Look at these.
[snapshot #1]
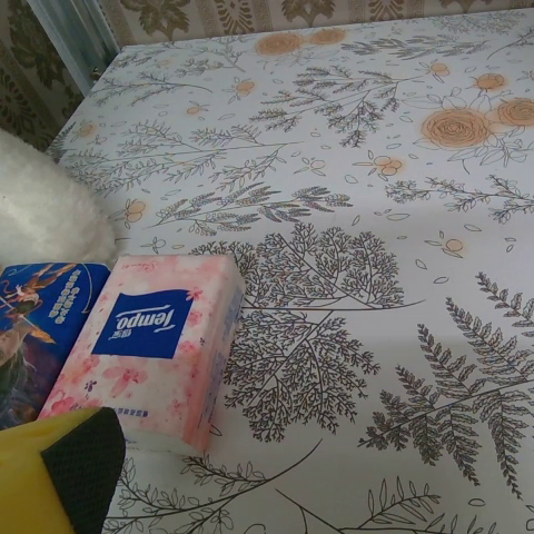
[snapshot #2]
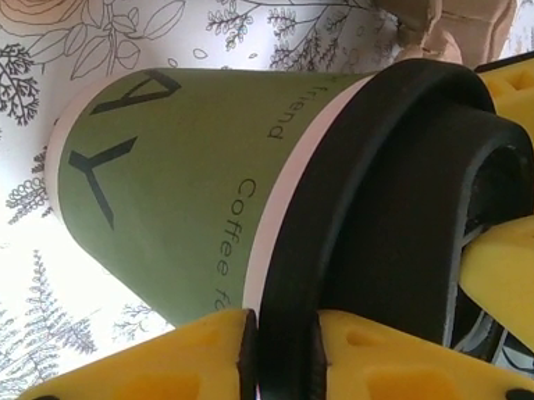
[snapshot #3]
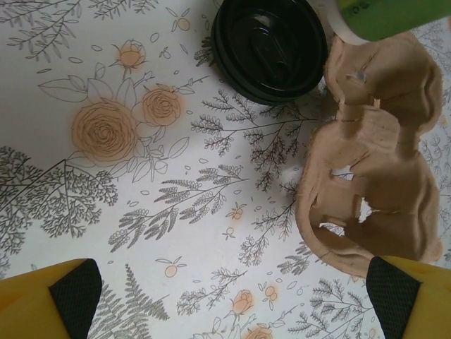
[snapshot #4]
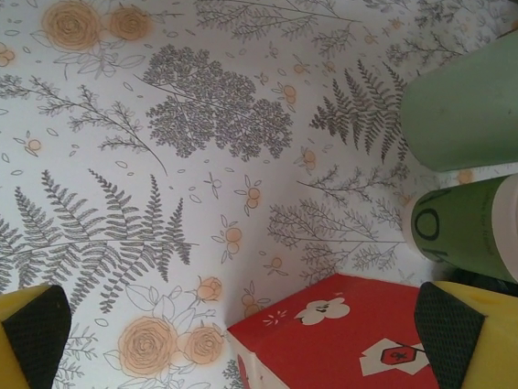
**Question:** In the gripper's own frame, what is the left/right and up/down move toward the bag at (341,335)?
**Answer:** Adjust 5.6cm to the right and 9.4cm down.

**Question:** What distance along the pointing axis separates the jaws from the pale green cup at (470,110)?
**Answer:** 20.5cm or so.

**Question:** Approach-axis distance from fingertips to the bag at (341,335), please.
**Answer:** About 6.5cm, forward only.

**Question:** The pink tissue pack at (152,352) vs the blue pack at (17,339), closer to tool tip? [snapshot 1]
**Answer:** The pink tissue pack sits closer.

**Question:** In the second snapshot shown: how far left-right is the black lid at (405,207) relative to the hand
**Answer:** Just about 2.0cm to the right.

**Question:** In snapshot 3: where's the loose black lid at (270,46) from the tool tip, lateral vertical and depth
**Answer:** That's 3.1cm to the right, 6.5cm up and 16.4cm forward.

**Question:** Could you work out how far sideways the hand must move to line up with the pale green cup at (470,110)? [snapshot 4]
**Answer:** Best guess: 18.5cm to the right.

